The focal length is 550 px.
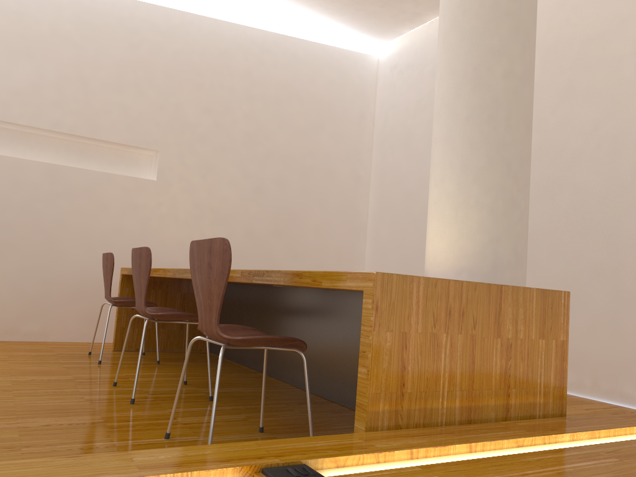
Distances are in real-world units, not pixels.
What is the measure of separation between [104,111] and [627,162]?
390 centimetres

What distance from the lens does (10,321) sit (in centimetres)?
413

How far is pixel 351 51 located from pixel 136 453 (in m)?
5.40

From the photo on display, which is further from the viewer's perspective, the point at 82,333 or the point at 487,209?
the point at 82,333

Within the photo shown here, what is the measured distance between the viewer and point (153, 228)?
15.4 feet

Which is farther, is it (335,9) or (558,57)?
(335,9)

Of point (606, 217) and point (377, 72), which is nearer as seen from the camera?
point (606, 217)

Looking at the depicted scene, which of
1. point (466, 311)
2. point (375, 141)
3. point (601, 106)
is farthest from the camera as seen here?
point (375, 141)

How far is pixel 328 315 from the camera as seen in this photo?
2892 millimetres

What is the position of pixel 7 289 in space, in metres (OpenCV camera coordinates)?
(-2.33, 0.38, 4.13)

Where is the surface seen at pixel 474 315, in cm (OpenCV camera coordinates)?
(43, 21, 152)

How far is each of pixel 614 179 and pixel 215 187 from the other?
319 cm

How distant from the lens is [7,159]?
4.17m

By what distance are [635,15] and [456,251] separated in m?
2.44

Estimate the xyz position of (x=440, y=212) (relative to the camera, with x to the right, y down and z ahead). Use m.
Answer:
(0.52, -0.11, 2.33)

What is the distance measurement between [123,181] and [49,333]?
4.38 feet

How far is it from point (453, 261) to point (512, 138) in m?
0.56

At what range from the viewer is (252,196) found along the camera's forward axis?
517 centimetres

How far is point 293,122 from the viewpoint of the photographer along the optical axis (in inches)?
214

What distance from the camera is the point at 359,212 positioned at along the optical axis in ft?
19.0

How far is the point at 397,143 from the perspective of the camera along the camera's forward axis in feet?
18.2

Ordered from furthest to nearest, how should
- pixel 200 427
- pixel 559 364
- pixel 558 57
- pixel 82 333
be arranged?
pixel 82 333 > pixel 558 57 > pixel 200 427 > pixel 559 364

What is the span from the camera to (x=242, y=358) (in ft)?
12.4
